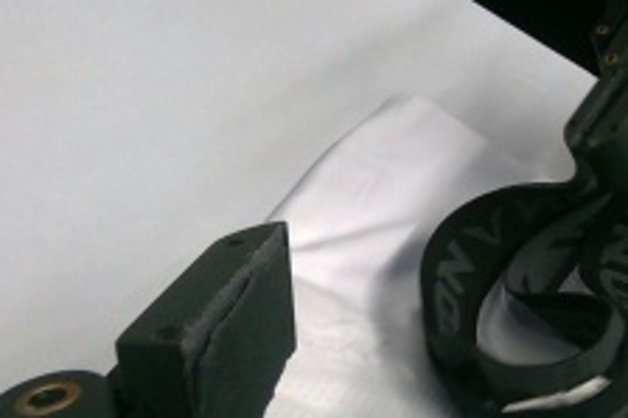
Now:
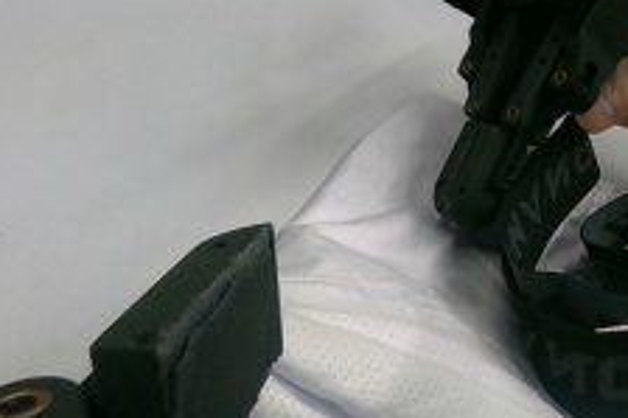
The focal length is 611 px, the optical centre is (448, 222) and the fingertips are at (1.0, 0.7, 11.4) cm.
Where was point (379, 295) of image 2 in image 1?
[325, 346]
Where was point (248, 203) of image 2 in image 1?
[200, 221]
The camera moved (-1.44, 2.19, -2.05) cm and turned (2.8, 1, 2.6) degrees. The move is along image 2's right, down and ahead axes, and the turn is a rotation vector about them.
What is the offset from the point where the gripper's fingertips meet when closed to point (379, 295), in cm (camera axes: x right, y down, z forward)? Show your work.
Same point in image 1: (325, 346)
Lens distortion: small
Corrected for the turn = (325, 346) rotated by (-2.8, -1, -2.6) degrees = (319, 384)
Disparity in y = 384 - 295 = 89 px
Pixels from centre = 384 - 222 = 162 px
Depth = (focal length * move down - pixels from centre * move ahead) / disparity = (611 * 2.19 - 162 * (-2.05)) / 89 = (1338.09 - (-332.1)) / 89 = 1670.19 / 89 = 18.8 cm
Right of the camera = (x - centre x) * depth / focal length = (379 - 448) * 18.8 / 611 = -2.1 cm
Down from the camera = (y - centre y) * depth / focal length = (295 - 222) * 18.8 / 611 = 2.2 cm
Offset = (right, down, depth) - fingertips = (-2.1, 2.2, 18.8) - (1.0, 0.7, 11.4) = (-3.1, 1.5, 7.4) cm
Would the fingertips close on that exact spot? no
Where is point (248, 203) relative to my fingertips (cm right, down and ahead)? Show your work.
Same point in image 1: (200, 221)
Lens distortion: small
Corrected for the turn = (200, 221) rotated by (-2.8, -1, -2.6) degrees = (188, 263)
Disparity in x = 188 - 248 = -60 px
Pixels from centre = 188 - 448 = -260 px
Depth = (focal length * move right - pixels from centre * move ahead) / disparity = (611 * (-1.44) - (-260) * (-2.05)) / (-60) = (-879.84 - 533) / (-60) = -1412.84 / (-60) = 23.5 cm
Right of the camera = (x - centre x) * depth / focal length = (248 - 448) * 23.5 / 611 = -7.7 cm
Down from the camera = (y - centre y) * depth / focal length = (203 - 222) * 23.5 / 611 = -0.7 cm
Offset = (right, down, depth) - fingertips = (-7.7, -0.7, 23.5) - (1.0, 0.7, 11.4) = (-8.7, -1.4, 12.1) cm
Would the fingertips close on that exact spot? no
